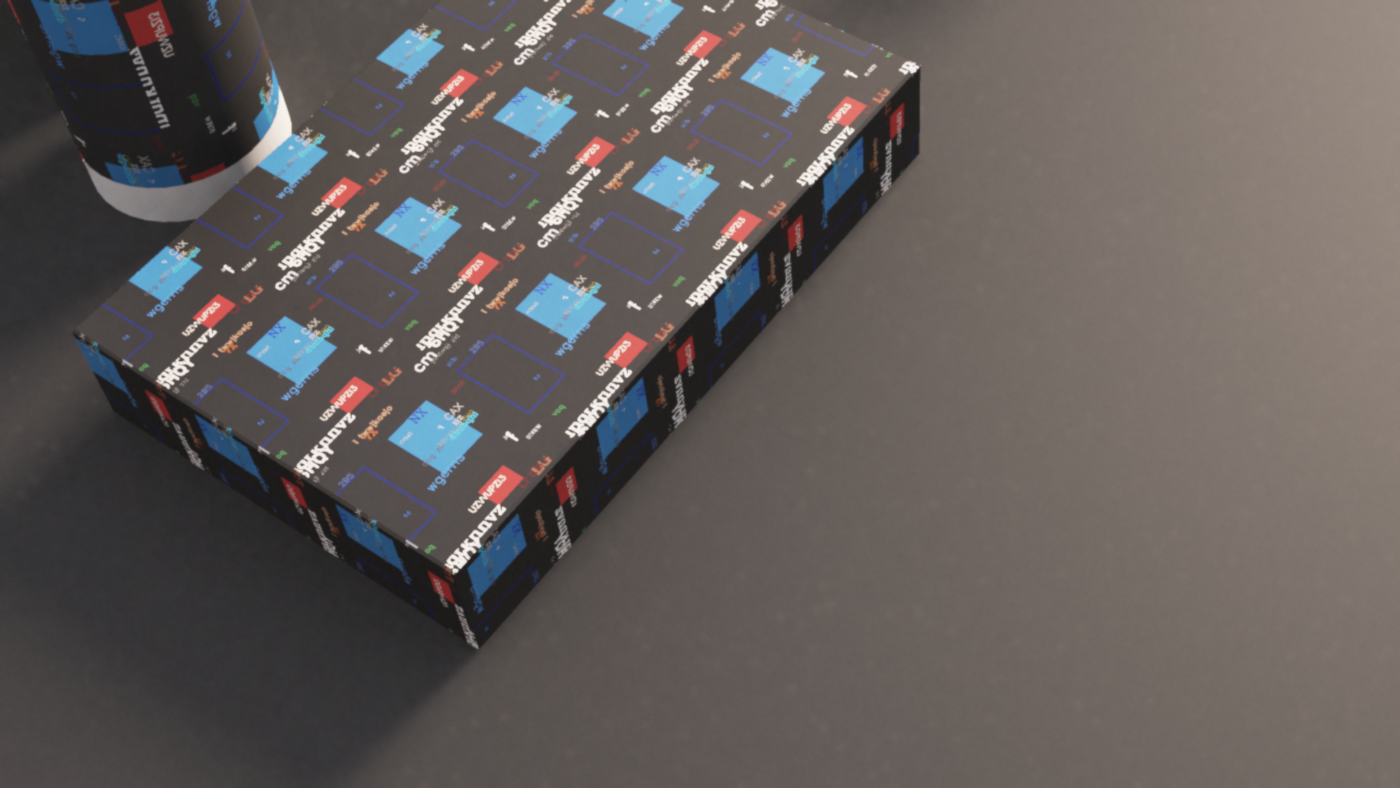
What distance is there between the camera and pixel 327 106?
22.98 inches

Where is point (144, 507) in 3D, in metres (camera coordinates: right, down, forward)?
(-0.150, 0.031, 0.551)

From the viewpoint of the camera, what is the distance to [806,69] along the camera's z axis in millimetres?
577

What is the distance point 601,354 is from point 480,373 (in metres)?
0.031

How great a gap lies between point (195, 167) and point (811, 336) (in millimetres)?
188

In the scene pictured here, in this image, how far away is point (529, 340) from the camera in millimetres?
527

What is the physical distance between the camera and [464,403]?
1.693 ft

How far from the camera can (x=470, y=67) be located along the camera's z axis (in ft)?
1.931

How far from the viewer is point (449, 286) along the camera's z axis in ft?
1.770

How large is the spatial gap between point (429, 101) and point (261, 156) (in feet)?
0.209

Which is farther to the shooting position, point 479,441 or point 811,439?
point 811,439

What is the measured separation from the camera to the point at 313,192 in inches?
22.20

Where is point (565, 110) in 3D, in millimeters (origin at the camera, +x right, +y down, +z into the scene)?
(-38, -80, 575)

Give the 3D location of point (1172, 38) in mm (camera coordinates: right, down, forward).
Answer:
(145, -109, 626)

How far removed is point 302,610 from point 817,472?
13.9cm

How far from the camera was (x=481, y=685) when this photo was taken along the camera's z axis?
0.510 meters

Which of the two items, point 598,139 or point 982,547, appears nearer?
point 982,547

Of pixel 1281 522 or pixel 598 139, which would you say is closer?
pixel 1281 522

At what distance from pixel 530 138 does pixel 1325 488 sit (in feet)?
0.765

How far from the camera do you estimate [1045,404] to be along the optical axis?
548 millimetres

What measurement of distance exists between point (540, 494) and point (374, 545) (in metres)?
0.044
